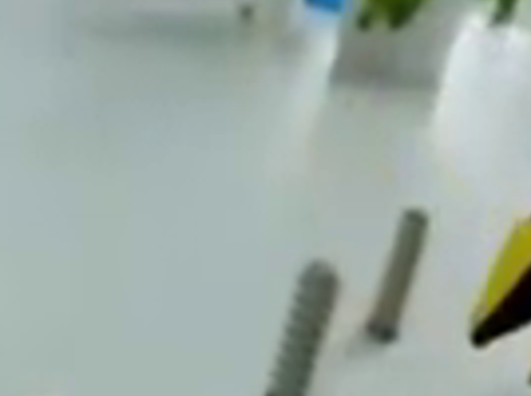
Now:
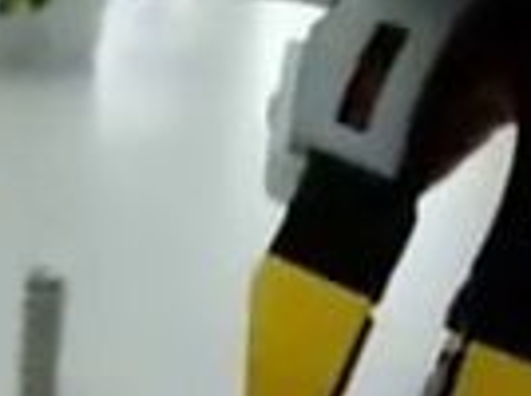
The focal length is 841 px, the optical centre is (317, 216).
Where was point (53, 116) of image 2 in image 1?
[402, 124]
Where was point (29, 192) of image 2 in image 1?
[382, 178]
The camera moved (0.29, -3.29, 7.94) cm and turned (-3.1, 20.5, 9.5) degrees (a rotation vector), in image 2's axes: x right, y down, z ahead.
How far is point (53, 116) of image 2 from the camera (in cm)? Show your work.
In image 1: (402, 124)
Lens distortion: too large to triangulate
Estimated depth ≈ 64.6 cm
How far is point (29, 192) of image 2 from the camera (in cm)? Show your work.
In image 1: (382, 178)
Lens distortion: too large to triangulate
Estimated depth ≈ 47.9 cm
